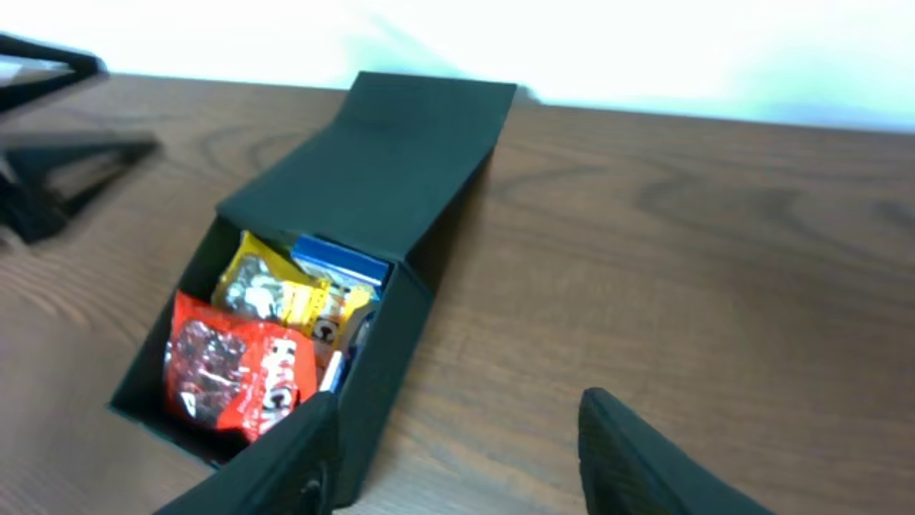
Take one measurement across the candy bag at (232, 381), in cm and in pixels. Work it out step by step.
Actual span ≈ 8.4 cm
Edges: (217, 429), (253, 321)
Span in the image = √((253 − 217)² + (429 − 321)²) = 114 px
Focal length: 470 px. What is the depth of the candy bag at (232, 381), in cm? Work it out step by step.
Depth = focal length × actual span / span in the image = 470 × 8.4 / 114 = 34.6 cm
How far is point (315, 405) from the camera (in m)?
0.09
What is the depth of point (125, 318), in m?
0.50
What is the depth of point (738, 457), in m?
0.31
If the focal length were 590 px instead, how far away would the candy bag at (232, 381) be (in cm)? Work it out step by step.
Depth = focal length × actual span / span in the image = 590 × 8.4 / 114 = 43.5 cm
